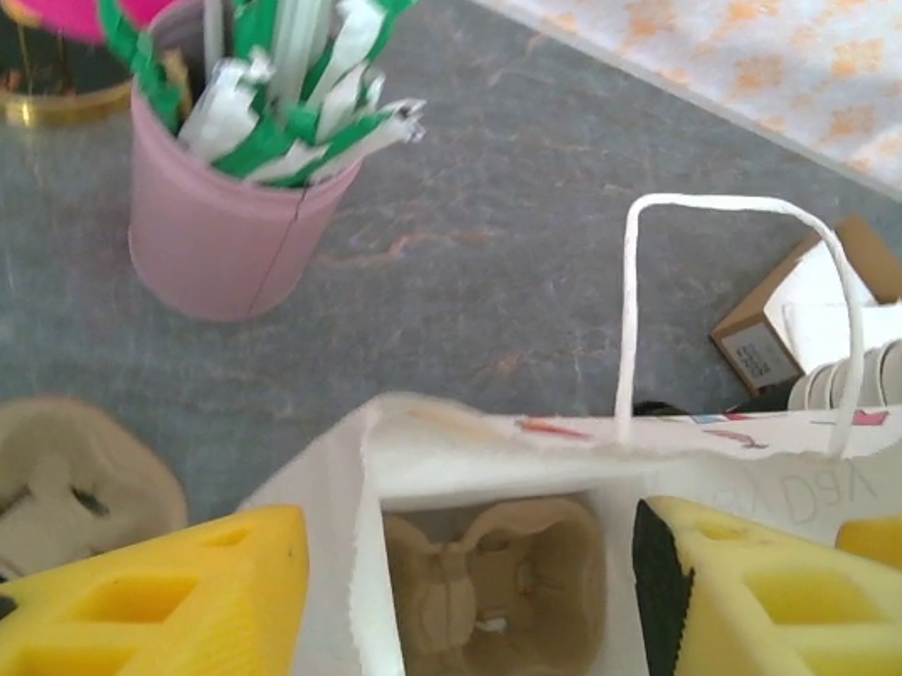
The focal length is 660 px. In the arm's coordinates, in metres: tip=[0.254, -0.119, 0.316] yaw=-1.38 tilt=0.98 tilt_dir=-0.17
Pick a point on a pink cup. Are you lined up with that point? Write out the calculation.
Pink cup: pixel (222, 246)
Where the gripper would land if lowered straight down: (203, 584)
Error right in the image ≈ -0.024 m (measured parallel to the ground, though from here the point appears right of the landing spot)
Error up in the image ≈ 0.144 m
Image right, in the arm's axes = (cos(yaw), sin(yaw)) = (cos(-1.38), sin(-1.38)) = (0.190, -0.982)
Image up, in the arm's axes = (-sin(yaw), cos(yaw)) = (0.982, 0.190)
Move = error right · image right + error up · image up = -0.024 · (0.190, -0.982) + 0.144 · (0.982, 0.190) = (0.137, 0.051) m
Goal = tip + move = (0.254, -0.119) + (0.137, 0.051) = (0.391, -0.068) m
Distance to move = √(0.137² + 0.051²) = 0.146 m
Lined up (within 0.02 m)? 0.146 ≥ 0.02, so no
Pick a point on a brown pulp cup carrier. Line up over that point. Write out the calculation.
Brown pulp cup carrier: pixel (498, 606)
Where the gripper would land if lowered straight down: (203, 584)
Error right in the image ≈ 0.171 m
Error up in the image ≈ -0.012 m
Image right, in the arm's axes = (cos(yaw), sin(yaw)) = (cos(-1.38), sin(-1.38)) = (0.190, -0.982)
Image up, in the arm's axes = (-sin(yaw), cos(yaw)) = (0.982, 0.190)
Move = error right · image right + error up · image up = 0.171 · (0.190, -0.982) + (-0.012) · (0.982, 0.190) = (0.021, -0.170) m
Goal = tip + move = (0.254, -0.119) + (0.021, -0.170) = (0.275, -0.289) m
Distance to move = √(0.021² + (-0.170)²) = 0.171 m
Lined up before moving (within 0.02 m)? 0.171 ≥ 0.02, so no
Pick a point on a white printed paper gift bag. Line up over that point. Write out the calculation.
White printed paper gift bag: pixel (806, 471)
Where the gripper would land if lowered straight down: (203, 584)
Error right in the image ≈ 0.197 m
Error up in the image ≈ 0.036 m
Image right, in the arm's axes = (cos(yaw), sin(yaw)) = (cos(-1.38), sin(-1.38)) = (0.190, -0.982)
Image up, in the arm's axes = (-sin(yaw), cos(yaw)) = (0.982, 0.190)
Move = error right · image right + error up · image up = 0.197 · (0.190, -0.982) + 0.036 · (0.982, 0.190) = (0.073, -0.187) m
Goal = tip + move = (0.254, -0.119) + (0.073, -0.187) = (0.327, -0.306) m
Distance to move = √(0.073² + (-0.187)²) = 0.201 m
Lined up before moving (within 0.02 m)? 0.201 ≥ 0.02, so no
